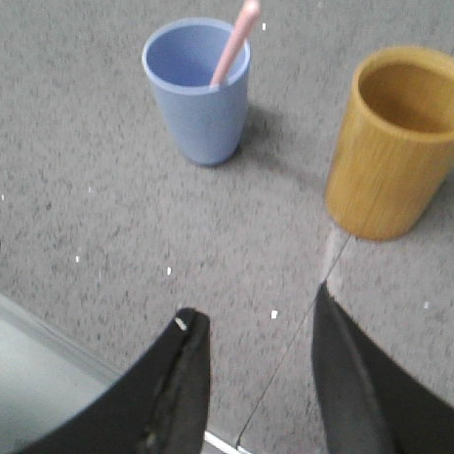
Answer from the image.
Is the cup left of the claw? Write 1 for yes and 0 for no.
1
Camera directions only: what left/right, up/down and forward/back move takes the cup seen at column 196, row 94 to the chopstick seen at column 234, row 43? Answer in cm. Positive means right and down and forward.
(+2.8, -1.6, -5.6)
